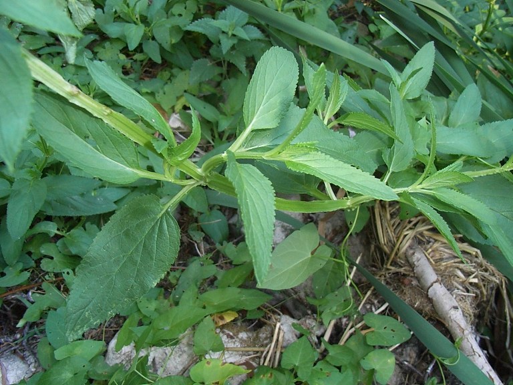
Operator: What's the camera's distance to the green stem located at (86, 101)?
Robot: Approximately 18.0 in
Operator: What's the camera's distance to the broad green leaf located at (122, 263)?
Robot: Approximately 21.4 in
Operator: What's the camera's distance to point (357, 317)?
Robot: Approximately 30.8 in
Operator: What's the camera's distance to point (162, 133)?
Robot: Approximately 19.9 in
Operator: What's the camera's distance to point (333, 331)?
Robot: Approximately 30.9 in
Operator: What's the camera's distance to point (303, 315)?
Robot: Approximately 32.0 in
